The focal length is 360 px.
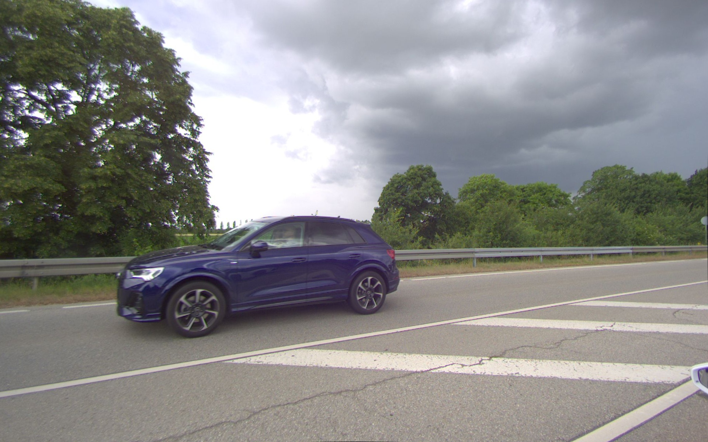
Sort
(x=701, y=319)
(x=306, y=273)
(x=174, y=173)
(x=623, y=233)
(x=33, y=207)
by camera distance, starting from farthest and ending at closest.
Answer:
(x=623, y=233) > (x=174, y=173) > (x=33, y=207) > (x=701, y=319) > (x=306, y=273)

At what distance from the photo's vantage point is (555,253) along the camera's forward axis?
18652 mm

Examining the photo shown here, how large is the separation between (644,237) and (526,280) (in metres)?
19.6

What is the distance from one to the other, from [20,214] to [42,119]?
12.8ft

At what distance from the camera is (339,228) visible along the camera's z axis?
626 centimetres

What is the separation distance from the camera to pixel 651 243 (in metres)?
20.7

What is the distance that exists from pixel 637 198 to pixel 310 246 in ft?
196

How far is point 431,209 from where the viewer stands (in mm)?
44965

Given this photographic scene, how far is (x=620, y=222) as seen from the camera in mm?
22495

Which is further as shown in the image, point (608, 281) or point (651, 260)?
point (651, 260)

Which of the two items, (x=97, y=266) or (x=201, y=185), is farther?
(x=201, y=185)

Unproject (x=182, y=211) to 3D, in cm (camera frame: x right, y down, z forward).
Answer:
(-582, -40, 1212)

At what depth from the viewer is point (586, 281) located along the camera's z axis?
9773 millimetres

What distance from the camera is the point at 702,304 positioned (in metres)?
7.19

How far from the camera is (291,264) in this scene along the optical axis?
5.35 m

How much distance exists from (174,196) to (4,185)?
4432 mm

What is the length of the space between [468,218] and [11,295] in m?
42.9

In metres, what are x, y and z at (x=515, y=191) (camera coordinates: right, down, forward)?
(23.99, -4.66, 54.94)

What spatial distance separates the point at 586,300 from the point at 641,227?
2051cm

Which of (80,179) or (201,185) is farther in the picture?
(201,185)

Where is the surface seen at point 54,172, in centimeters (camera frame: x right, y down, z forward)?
(-822, -135, 986)

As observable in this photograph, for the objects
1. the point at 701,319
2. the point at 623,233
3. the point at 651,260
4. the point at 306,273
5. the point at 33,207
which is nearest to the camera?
the point at 306,273

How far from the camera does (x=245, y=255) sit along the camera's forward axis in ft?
16.8
